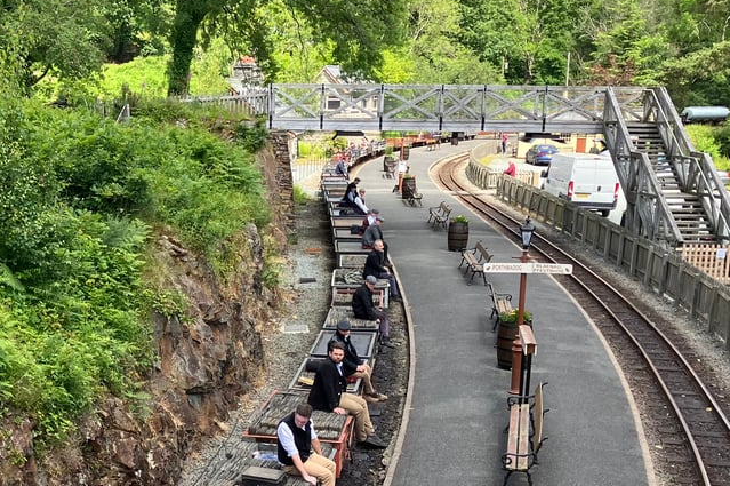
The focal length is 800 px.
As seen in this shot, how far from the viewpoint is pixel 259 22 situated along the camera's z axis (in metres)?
32.7

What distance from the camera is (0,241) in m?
9.24

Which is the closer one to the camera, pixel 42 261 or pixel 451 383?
pixel 42 261

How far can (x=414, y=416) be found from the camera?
1294 cm

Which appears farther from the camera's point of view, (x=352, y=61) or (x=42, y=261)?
(x=352, y=61)

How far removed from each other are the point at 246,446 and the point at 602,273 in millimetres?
16129

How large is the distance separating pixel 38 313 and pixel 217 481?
2754mm

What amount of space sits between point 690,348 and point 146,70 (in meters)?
47.4

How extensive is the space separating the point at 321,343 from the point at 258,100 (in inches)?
619

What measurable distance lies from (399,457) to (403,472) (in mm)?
456

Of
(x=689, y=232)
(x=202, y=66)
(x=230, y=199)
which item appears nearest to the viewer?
(x=230, y=199)

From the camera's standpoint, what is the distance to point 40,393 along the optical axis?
25.1 feet

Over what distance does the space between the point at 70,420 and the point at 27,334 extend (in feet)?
3.49

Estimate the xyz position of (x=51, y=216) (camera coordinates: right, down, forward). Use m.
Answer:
(-3.67, -0.31, 9.39)

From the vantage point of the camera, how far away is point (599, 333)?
17624 millimetres

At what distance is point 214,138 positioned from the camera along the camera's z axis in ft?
65.4

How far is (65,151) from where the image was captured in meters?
11.4

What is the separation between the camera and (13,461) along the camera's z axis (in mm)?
7050

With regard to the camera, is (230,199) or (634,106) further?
(634,106)

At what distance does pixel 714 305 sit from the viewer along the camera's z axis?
1743 cm

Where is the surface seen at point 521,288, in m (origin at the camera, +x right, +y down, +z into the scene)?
(2.54, 0.74, 13.00)

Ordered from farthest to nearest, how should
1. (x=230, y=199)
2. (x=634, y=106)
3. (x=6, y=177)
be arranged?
1. (x=634, y=106)
2. (x=230, y=199)
3. (x=6, y=177)

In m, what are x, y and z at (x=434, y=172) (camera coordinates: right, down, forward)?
(4.82, -4.90, 55.34)
